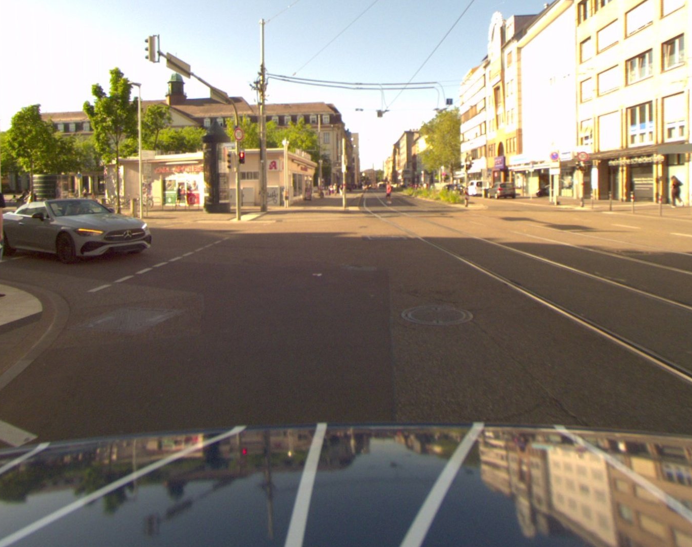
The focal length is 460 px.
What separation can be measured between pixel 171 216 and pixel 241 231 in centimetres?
1062

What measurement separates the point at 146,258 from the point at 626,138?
31821 millimetres

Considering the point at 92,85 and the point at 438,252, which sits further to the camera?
the point at 92,85

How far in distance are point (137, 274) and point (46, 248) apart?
2698mm

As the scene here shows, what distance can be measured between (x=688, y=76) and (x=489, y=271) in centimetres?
2448

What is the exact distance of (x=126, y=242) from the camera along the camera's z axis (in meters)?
9.96

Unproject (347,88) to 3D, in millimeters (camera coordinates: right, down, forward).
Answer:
(-4, -10392, 24737)

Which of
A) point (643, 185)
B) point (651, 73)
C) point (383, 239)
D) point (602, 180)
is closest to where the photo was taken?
point (383, 239)

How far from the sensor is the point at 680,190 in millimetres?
24541

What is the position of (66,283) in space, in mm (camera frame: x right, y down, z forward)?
(-5158, 174, 8398)

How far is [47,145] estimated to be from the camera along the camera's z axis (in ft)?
96.0

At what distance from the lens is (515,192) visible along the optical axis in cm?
4481

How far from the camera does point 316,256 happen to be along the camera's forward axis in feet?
34.3

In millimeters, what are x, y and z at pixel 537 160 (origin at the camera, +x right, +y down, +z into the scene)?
(19260, -11628, 46839)

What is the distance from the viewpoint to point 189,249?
40.5ft

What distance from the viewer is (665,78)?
2616 centimetres

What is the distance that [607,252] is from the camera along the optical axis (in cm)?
1065

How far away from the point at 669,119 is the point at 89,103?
33.4 meters

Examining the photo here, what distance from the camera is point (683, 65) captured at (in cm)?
2452

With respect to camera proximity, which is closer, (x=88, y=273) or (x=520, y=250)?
(x=88, y=273)

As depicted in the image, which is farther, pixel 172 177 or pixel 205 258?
pixel 172 177

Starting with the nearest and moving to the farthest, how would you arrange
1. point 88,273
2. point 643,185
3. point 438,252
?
point 88,273 → point 438,252 → point 643,185

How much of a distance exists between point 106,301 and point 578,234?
12.7 m
